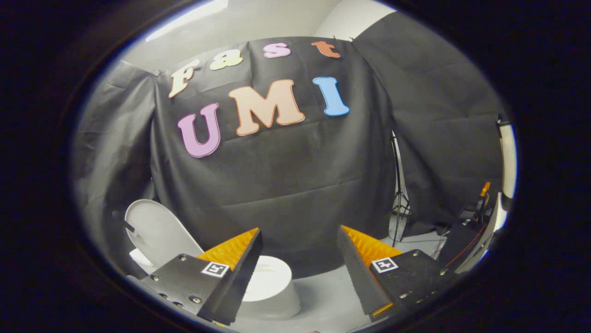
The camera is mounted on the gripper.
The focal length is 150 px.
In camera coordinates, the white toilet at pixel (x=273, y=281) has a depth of 40.1 cm.
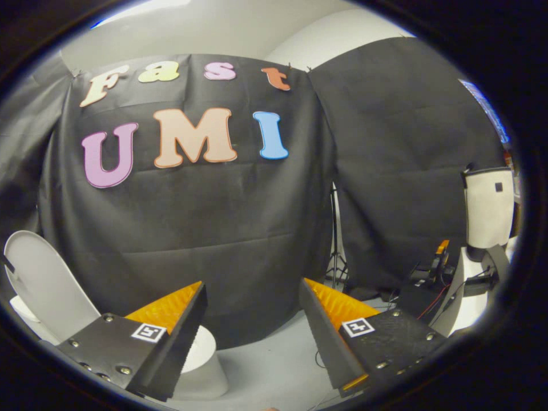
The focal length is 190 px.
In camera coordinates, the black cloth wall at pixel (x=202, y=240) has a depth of 73.3 cm.
